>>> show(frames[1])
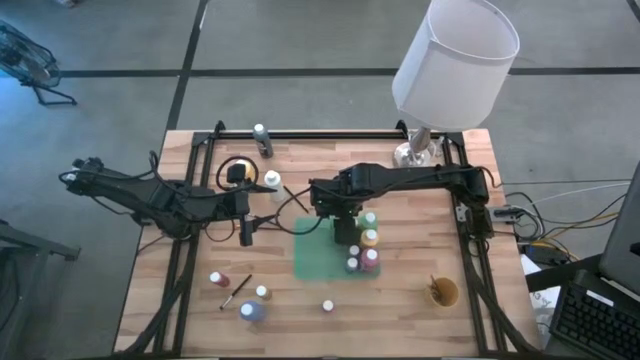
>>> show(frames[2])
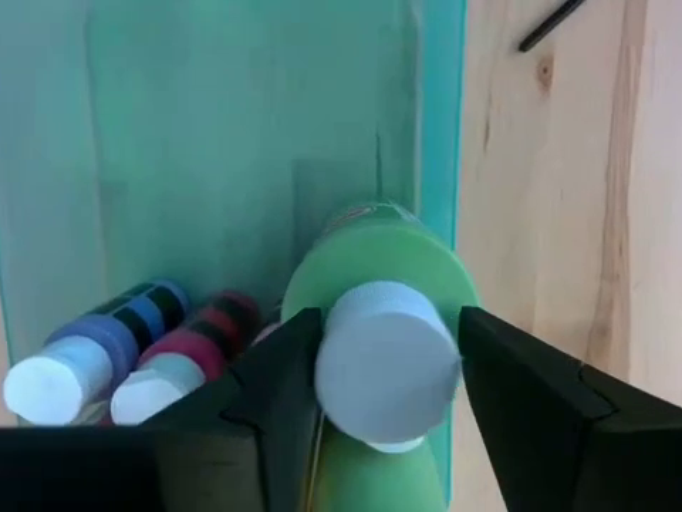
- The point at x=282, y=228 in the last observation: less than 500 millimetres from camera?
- Yep.
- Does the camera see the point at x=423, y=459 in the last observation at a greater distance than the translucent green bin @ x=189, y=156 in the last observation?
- Nope.
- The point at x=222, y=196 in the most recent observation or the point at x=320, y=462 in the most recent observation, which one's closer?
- The point at x=320, y=462 in the most recent observation.
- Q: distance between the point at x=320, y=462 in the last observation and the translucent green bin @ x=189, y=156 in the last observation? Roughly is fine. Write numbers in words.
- One hundred sixty-two millimetres.
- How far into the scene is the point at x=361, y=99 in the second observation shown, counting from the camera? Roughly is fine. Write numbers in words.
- Two hundred thirty-three millimetres.
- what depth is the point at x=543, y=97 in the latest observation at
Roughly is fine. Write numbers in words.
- Two hundred twenty-nine millimetres.
